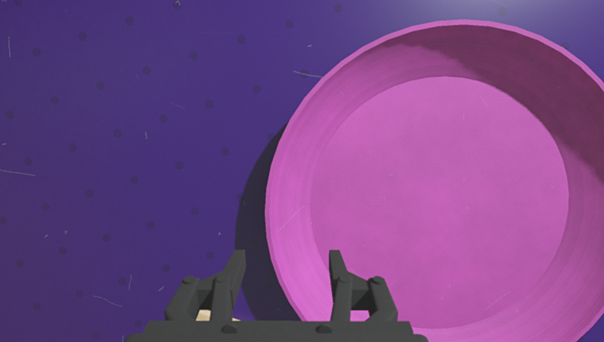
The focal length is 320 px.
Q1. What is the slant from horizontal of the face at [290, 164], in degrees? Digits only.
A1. 40

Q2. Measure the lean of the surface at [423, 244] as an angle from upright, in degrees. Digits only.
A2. 90

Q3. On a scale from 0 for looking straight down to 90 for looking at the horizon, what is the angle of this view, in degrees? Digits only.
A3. 6

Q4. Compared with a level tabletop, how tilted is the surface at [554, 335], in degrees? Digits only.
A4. 48

